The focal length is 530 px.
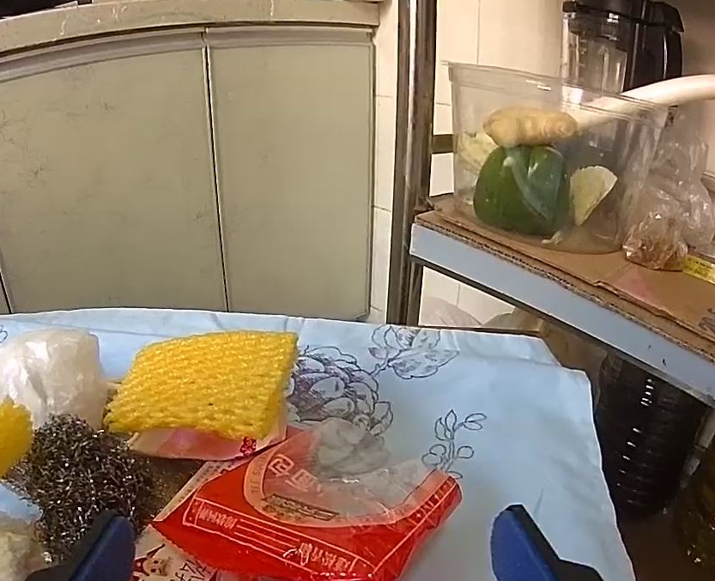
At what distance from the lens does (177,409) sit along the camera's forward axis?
19.2 cm

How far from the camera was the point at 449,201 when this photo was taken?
555 millimetres

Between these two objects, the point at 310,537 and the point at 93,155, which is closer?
the point at 310,537

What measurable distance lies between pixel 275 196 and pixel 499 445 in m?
0.79

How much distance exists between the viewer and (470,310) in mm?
1036

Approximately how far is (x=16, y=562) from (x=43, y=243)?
0.69 m

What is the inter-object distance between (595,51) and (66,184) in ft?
2.48

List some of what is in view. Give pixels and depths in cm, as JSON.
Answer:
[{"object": "trash", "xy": [312, 518], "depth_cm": 16.6}]

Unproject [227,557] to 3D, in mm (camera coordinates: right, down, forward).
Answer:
(-42, 88, 155)

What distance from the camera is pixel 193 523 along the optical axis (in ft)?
0.56

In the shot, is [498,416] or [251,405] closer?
[251,405]

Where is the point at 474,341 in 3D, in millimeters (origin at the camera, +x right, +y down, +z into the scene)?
(79, 33, 349)

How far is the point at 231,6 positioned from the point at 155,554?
84.4 centimetres

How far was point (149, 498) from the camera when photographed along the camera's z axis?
0.20 meters

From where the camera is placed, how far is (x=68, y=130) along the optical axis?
68.3cm

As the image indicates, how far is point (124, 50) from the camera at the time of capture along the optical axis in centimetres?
69.9

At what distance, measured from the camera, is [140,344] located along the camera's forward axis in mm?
346

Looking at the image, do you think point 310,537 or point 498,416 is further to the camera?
point 498,416
